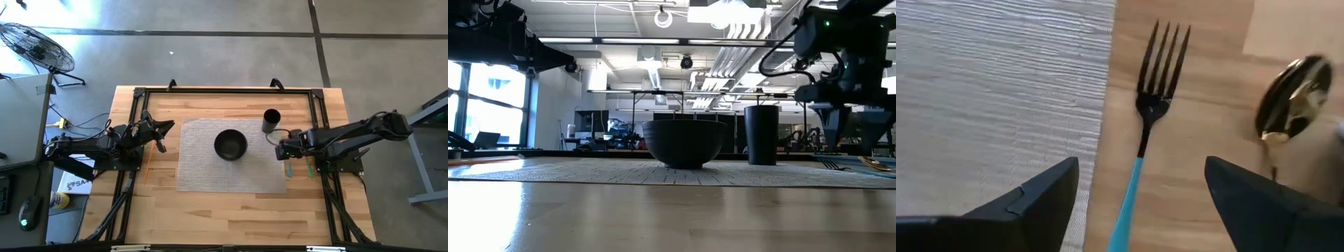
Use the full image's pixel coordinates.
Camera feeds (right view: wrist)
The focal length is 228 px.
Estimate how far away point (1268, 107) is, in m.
0.131
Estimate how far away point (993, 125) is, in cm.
15.0
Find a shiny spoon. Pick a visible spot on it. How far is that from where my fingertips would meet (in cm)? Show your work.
Where the fingertips would meet: pixel (1144, 165), depth ≈ 10.9 cm
Shiny spoon: pixel (1290, 98), depth ≈ 12.8 cm
Ahead = object depth − fingertip depth = 12.8 − 10.9 = 1.9 cm
Right of the fingertips ≈ 8.5 cm
Down from the fingertips ≈ -3.5 cm
Distance = √(ahead² + right² + down²) = √(1.9² + 8.5² + (-3.5)²) = 9.4 cm
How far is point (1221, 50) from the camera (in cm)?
13.3
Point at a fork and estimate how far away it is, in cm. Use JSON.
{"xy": [1149, 119], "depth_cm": 14.2}
